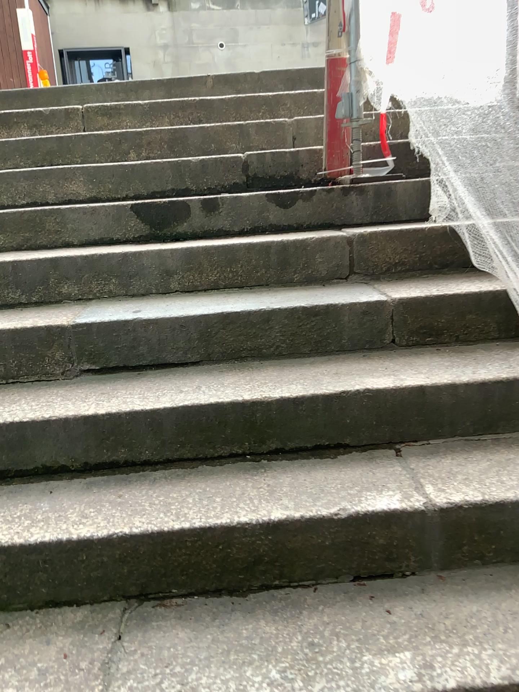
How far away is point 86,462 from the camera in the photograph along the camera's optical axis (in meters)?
1.58

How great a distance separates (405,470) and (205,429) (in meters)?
0.54

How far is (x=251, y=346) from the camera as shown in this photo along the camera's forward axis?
6.06 ft

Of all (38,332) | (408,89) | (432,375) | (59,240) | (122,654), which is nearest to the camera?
(122,654)

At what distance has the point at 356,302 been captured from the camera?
6.08ft

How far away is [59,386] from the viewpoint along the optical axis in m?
1.73

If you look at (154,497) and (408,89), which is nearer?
(154,497)

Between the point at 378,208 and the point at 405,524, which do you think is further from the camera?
the point at 378,208

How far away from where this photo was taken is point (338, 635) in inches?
44.9

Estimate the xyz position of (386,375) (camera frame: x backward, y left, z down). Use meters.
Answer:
(-1.62, -0.36, 0.11)

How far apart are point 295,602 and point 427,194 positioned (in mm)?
1794

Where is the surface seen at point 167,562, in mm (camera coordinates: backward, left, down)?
(-1304, 206, 509)

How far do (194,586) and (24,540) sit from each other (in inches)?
15.6

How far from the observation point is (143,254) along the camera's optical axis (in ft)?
6.96

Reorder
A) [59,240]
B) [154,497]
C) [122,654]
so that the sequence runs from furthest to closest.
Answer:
[59,240] → [154,497] → [122,654]

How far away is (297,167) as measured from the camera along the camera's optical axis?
2707 mm

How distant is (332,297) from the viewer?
6.29ft

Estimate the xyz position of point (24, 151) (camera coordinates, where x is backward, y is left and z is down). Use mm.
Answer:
(-2834, 1157, -925)

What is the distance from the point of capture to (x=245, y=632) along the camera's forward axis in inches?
45.9

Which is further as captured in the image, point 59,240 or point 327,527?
point 59,240

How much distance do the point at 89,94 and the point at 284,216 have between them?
1.65m

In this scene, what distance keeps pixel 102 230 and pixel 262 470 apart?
4.45ft

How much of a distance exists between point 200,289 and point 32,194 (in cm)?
104
